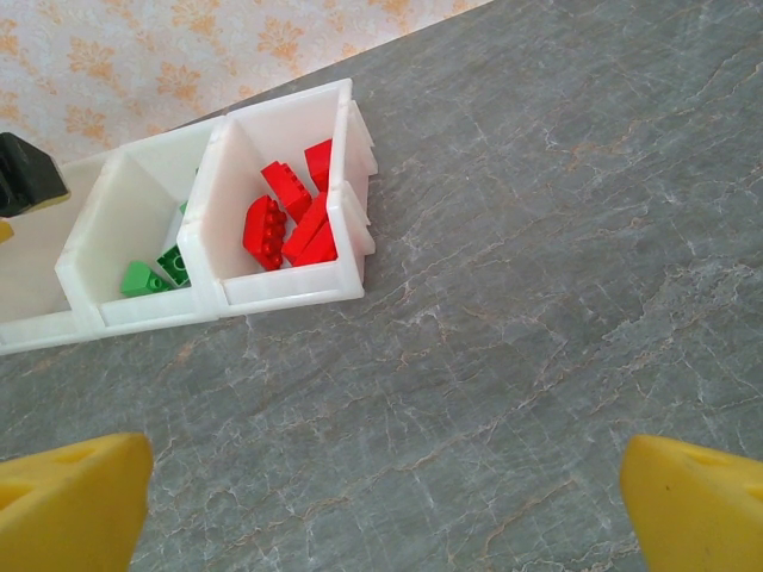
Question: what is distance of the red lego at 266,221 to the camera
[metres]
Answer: ~0.389 m.

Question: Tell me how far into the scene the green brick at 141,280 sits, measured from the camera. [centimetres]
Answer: ~39.9 cm.

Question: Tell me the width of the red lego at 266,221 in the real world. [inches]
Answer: ~1.3 in.

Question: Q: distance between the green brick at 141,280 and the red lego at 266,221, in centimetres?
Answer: ~12.2 cm.

